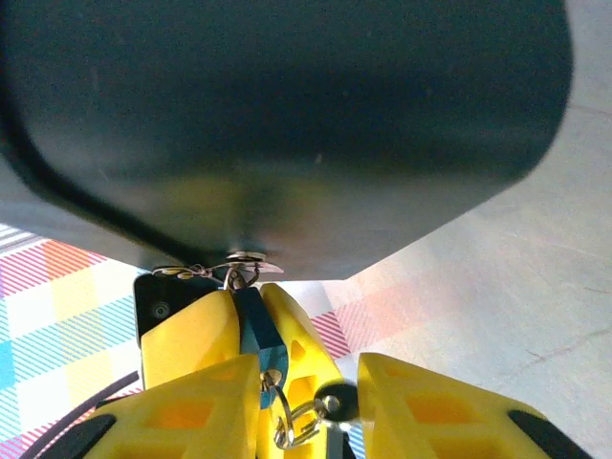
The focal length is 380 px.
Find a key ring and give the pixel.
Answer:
(286, 415)

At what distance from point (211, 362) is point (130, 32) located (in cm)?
8.1

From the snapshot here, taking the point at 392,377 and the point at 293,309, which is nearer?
the point at 392,377

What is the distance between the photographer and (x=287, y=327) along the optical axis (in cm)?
10.4

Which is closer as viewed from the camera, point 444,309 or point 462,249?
point 462,249

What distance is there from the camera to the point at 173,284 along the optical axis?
19.0 cm

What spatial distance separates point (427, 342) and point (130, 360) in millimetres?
646

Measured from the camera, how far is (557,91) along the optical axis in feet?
0.135

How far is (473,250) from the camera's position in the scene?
0.150 m

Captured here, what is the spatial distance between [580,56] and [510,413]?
75 millimetres

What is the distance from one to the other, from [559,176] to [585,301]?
3.6 centimetres

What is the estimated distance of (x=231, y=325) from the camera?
9.9 centimetres

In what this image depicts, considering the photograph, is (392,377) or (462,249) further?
(462,249)

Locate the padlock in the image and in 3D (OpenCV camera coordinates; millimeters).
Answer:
(256,336), at (-11, 27, 95)

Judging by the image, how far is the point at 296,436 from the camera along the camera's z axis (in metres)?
0.114

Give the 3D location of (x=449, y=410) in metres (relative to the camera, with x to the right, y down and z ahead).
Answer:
(0.028, 0.034, 0.071)

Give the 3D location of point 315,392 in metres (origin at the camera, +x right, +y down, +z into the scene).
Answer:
(0.004, 0.051, 0.117)

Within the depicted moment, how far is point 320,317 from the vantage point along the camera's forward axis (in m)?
0.730

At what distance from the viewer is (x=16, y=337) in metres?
0.727
